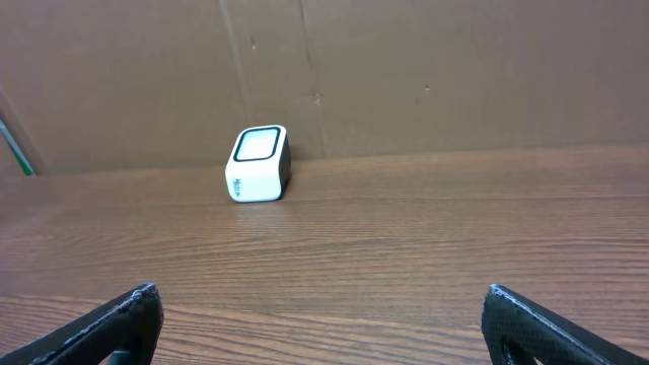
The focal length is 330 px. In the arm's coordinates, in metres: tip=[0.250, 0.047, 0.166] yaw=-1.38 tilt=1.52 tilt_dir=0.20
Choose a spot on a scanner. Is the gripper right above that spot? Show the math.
Scanner: pixel (260, 164)
Spot straight below the gripper: below the image
Offset right in the image ≈ -0.121 m
Offset up in the image ≈ 0.400 m
Image right, in the arm's axes = (cos(yaw), sin(yaw)) = (cos(-1.38), sin(-1.38)) = (0.190, -0.982)
Image up, in the arm's axes = (-sin(yaw), cos(yaw)) = (0.982, 0.190)
Move = offset right × image right + offset up × image up = -0.121 × (0.190, -0.982) + 0.400 × (0.982, 0.190) = (0.370, 0.195) m
New position = tip + move = (0.250, 0.047) + (0.370, 0.195) = (0.620, 0.242) m
Length of the move = √(0.370² + 0.195²) = 0.418 m
Lined up (within 0.02 m)? 0.418 ≥ 0.02, so no
